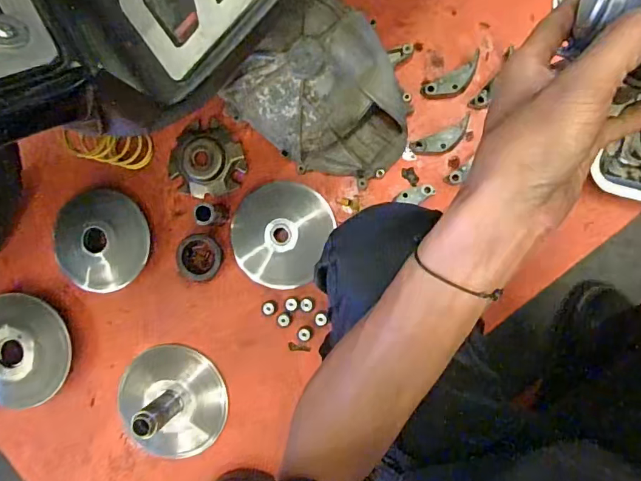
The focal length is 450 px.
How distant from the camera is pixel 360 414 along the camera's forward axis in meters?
0.300

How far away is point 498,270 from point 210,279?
547 millimetres

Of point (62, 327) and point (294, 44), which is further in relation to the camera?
point (62, 327)

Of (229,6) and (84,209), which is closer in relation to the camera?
(229,6)

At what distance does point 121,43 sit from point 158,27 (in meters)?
0.032

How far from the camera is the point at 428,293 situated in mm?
255

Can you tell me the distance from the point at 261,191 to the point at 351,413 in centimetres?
45.0

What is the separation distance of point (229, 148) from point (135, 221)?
18.4cm

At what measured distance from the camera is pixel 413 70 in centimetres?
65.6

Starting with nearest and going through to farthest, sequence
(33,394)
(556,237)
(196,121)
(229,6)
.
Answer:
(229,6) < (556,237) < (196,121) < (33,394)

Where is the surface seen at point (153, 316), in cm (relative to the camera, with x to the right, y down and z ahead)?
(-27.5, 12.6, 74.3)

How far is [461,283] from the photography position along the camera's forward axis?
247 mm

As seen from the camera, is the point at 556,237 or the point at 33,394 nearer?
the point at 556,237

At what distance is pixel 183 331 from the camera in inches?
29.40

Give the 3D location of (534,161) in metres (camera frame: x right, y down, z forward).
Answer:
(0.098, -0.036, 0.209)

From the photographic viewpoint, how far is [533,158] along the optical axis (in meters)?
0.209

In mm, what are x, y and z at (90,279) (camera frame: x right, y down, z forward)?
(-376, 64, 738)

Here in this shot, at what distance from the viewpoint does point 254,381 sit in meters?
0.731

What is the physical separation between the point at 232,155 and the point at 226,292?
0.214 metres

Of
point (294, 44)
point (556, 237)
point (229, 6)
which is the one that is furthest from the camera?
point (556, 237)

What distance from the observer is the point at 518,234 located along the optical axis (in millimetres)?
231

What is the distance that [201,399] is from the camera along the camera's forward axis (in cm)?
73.4

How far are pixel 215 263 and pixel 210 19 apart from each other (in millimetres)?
424
